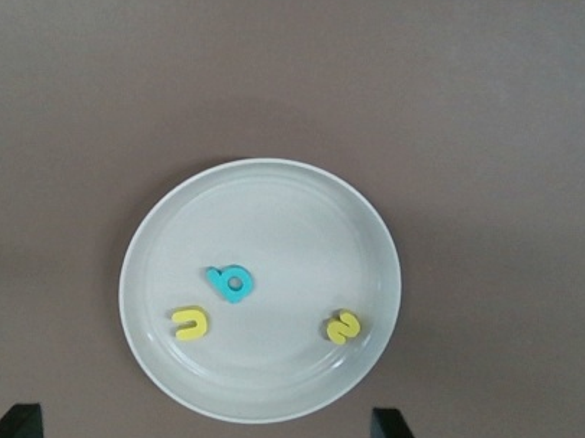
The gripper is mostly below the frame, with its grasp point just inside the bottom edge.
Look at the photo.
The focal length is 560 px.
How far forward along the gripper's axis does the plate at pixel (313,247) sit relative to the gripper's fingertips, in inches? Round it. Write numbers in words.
Ten inches.
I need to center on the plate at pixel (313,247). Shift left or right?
Right.
